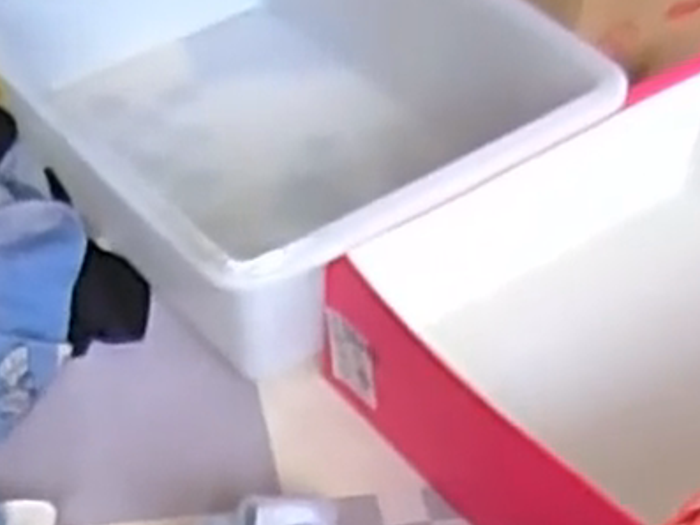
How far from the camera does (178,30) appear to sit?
95.5 cm

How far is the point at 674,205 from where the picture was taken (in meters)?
0.847

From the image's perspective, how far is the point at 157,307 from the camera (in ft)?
2.563

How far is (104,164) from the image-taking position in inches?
27.43

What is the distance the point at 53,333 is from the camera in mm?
741

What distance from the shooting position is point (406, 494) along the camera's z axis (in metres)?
0.691

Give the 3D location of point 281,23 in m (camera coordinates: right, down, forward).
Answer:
(-0.049, -0.166, 0.960)

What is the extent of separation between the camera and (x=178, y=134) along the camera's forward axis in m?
0.897

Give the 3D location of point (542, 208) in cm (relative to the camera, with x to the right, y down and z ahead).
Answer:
(11.6, -3.1, 82.5)

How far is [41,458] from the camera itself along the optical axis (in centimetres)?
68.8

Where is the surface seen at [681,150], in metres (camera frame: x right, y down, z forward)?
(0.202, -0.067, 0.841)

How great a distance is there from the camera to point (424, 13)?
0.867m
